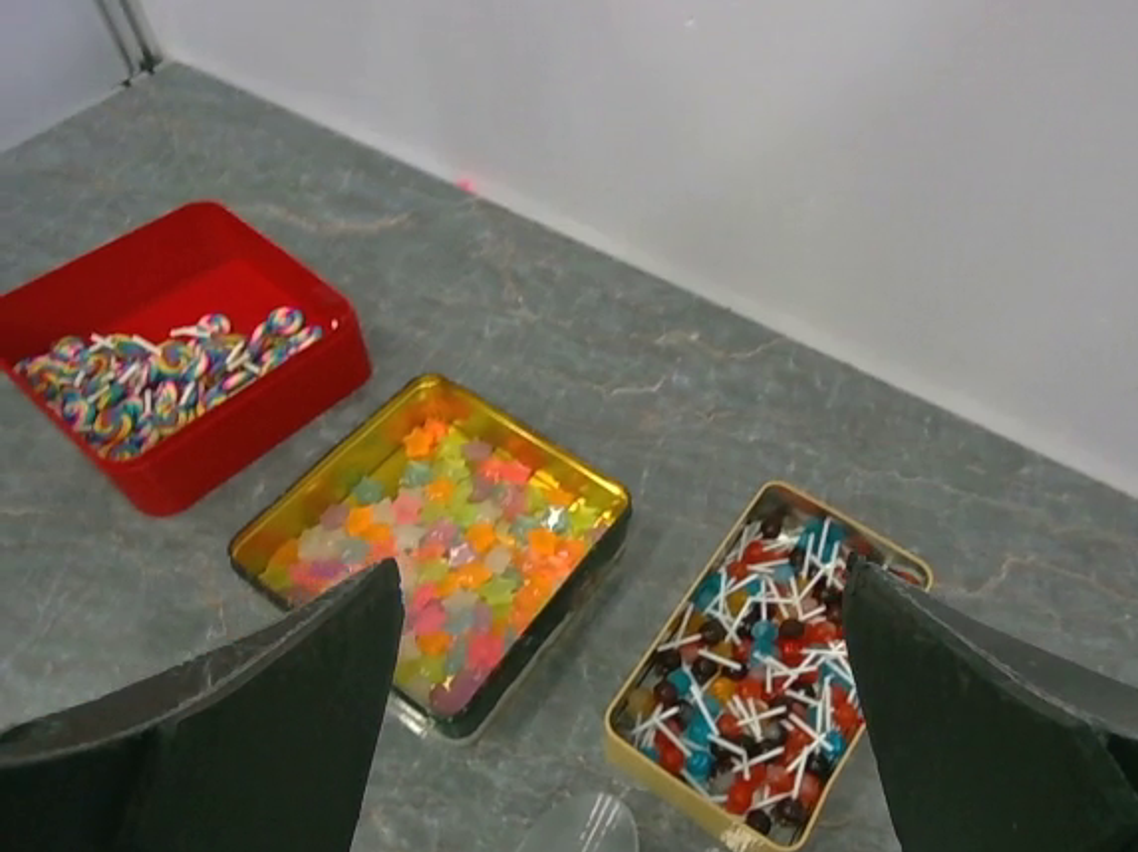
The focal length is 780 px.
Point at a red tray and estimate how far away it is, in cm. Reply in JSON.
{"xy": [191, 263], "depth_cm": 59.7}
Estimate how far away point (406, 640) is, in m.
0.443
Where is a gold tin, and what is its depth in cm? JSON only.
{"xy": [624, 755], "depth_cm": 40.1}
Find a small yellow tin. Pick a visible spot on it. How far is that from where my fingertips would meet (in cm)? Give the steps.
Where the fingertips would meet: at (622, 587), depth ≈ 14.9 cm
Small yellow tin: at (501, 527), depth ≈ 49.3 cm
Forward = object depth - fingertip depth = 49.3 - 14.9 = 34.4 cm
Right of the fingertips ≈ -8.1 cm
Down from the fingertips ≈ 1.0 cm
Total distance = sqrt(forward^2 + right^2 + down^2) = sqrt(34.4^2 + (-8.1)^2 + 1.0^2) = 35.4 cm
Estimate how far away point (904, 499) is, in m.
0.544
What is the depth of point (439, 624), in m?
0.450
